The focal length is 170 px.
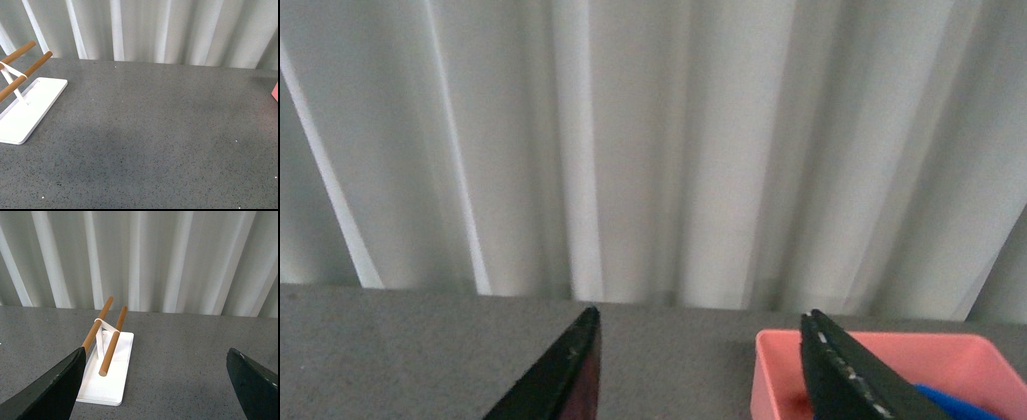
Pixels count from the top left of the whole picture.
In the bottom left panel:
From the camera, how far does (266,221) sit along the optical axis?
530mm

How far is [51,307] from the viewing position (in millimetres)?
750

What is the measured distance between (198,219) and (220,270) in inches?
7.58

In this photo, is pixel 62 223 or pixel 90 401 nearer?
pixel 90 401

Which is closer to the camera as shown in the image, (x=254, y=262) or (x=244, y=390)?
(x=244, y=390)

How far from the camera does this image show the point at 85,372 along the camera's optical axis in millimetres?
432

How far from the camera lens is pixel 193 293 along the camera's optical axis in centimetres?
68.2

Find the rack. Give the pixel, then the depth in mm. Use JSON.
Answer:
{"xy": [110, 380], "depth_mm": 413}

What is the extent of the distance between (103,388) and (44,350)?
0.743 feet

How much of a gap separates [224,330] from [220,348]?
112 millimetres

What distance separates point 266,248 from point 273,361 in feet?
1.165

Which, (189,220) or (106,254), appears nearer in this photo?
(189,220)

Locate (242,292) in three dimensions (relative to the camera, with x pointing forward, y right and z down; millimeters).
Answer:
(668, 402, -100)

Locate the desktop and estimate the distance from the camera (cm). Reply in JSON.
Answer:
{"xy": [183, 354], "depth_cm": 50.0}

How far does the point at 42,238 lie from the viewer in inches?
21.70

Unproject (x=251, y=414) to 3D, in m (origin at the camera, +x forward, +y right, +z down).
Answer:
(0.081, 0.053, 0.045)

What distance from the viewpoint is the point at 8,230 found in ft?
1.793

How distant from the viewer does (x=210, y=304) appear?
0.683 metres

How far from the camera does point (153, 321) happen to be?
0.652 metres
